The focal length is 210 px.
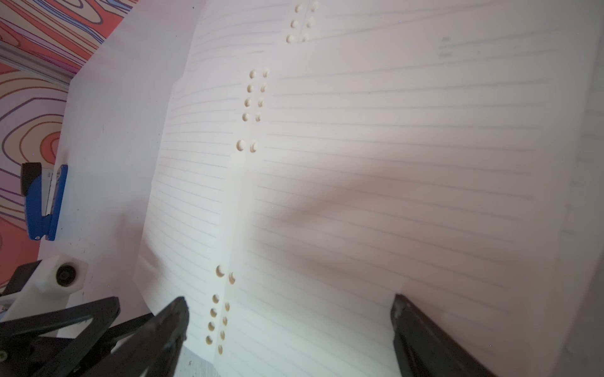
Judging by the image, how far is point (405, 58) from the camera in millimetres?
110

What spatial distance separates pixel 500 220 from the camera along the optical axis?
0.288ft

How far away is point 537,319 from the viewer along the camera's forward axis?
8.0 centimetres

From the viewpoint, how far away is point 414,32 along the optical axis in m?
0.110

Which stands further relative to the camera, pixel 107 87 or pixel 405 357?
pixel 107 87

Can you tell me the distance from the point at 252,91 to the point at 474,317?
17.8 centimetres

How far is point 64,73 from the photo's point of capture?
0.593 meters

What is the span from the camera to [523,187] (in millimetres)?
85

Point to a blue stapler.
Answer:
(39, 199)

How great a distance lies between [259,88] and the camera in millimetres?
159

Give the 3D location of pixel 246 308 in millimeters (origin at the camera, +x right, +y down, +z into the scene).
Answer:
(-33, 78, 147)

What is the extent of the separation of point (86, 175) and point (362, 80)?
1.624 ft

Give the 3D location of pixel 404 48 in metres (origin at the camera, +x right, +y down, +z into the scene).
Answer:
(0.059, -0.069, 0.111)

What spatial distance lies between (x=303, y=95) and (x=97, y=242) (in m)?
0.364

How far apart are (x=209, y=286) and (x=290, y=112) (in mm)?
136

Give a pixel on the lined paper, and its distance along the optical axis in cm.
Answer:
[376, 195], 11.0 cm

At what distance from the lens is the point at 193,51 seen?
0.742ft

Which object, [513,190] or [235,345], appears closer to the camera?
[513,190]

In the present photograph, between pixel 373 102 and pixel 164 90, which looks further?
pixel 164 90
